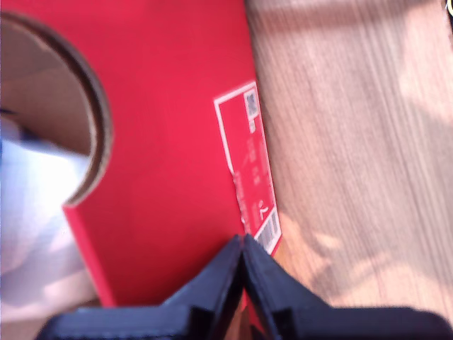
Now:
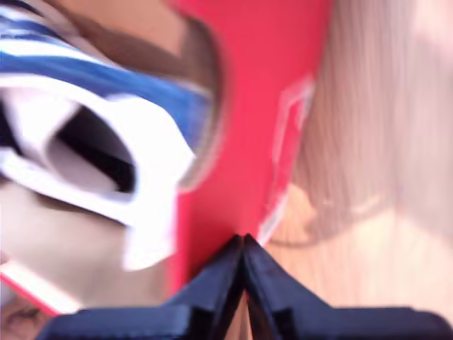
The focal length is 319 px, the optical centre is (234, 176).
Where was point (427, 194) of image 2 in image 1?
[398, 265]
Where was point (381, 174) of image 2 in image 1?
[351, 250]
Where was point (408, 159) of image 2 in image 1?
[370, 235]
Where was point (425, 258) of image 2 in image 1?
hidden
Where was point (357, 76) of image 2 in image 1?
[307, 168]
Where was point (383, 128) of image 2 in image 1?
[341, 210]
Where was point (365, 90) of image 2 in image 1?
[317, 179]
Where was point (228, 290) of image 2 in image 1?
on the gripper
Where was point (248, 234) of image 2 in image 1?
on the gripper
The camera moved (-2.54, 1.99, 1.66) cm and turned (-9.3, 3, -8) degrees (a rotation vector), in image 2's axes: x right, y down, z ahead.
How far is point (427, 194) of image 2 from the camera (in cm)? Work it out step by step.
Match in image 1: (398, 265)
Lens distortion: small
Without the rotation = (398, 265) rotated by (9.3, -3, 8) degrees = (363, 229)
Parallax in x = 363 − 427 = -64 px
Pixels from centre = 363 − 234 = 129 px
Depth = (focal length × move right − pixels from centre × move ahead) / parallax = (319 × (-2.54) − 129 × 1.66) / (-64) = (-810.26 − 214.14) / (-64) = -1024.4 / (-64) = 16.0 cm
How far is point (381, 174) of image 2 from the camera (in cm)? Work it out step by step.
Match in image 1: (351, 250)
Lens distortion: small
Without the rotation = (351, 250) rotated by (9.3, -3, 8) degrees = (322, 210)
Parallax in x = 322 − 381 = -59 px
Pixels from centre = 322 − 234 = 88 px
Depth = (focal length × move right − pixels from centre × move ahead) / parallax = (319 × (-2.54) − 88 × 1.66) / (-59) = (-810.26 − 146.08) / (-59) = -956.34 / (-59) = 16.2 cm
